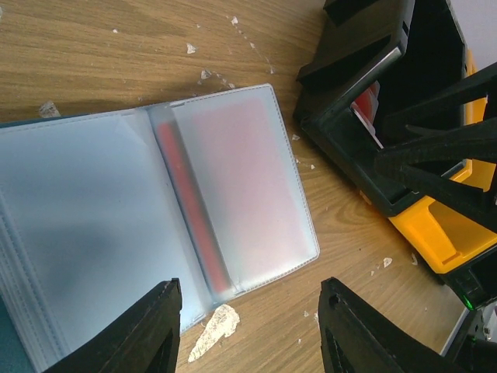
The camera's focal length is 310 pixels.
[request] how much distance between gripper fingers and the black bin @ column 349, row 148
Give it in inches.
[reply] The black bin @ column 349, row 148 sits 5.8 inches from the gripper's fingertips.
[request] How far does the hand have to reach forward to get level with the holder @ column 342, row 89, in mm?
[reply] Along the gripper's pointing direction, the holder @ column 342, row 89 lies ahead of the fingertips by 124 millimeters.
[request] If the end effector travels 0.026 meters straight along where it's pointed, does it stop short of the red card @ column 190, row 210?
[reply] yes
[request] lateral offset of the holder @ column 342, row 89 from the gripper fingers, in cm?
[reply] The TCP must translate sideways to align with the holder @ column 342, row 89, by 5.7 centimeters to the right.
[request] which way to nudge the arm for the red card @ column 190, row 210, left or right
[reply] The lateral correction needed for the red card @ column 190, row 210 is to the left.
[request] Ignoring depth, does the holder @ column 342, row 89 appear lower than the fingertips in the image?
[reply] No.
